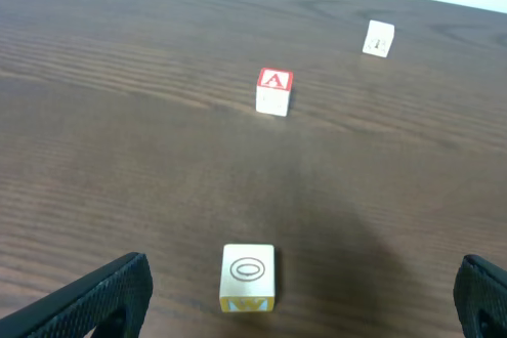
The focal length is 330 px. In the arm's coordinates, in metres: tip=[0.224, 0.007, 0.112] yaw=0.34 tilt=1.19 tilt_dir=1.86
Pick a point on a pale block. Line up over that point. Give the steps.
Pale block: at (379, 39)
Spot straight below the gripper: below the picture
Gap right in the picture: about 0.107 m
Gap up in the picture: about 0.327 m
Picture right, in the arm's axes = (cos(yaw), sin(yaw)) = (cos(0.34), sin(0.34)) = (0.943, 0.333)
Picture up, in the arm's axes = (-sin(yaw), cos(yaw)) = (-0.333, 0.943)
Move = gap right * picture right + gap up * picture up = 0.107 * (0.943, 0.333) + 0.327 * (-0.333, 0.943) = (-0.008, 0.344) m
Goal = tip + move = (0.224, 0.007) + (-0.008, 0.344) = (0.216, 0.351) m
Length of the move = sqrt((-0.008)^2 + 0.344^2) = 0.344 m
Lined up before moving (within 0.02 m)? 0.344 >= 0.02, so no
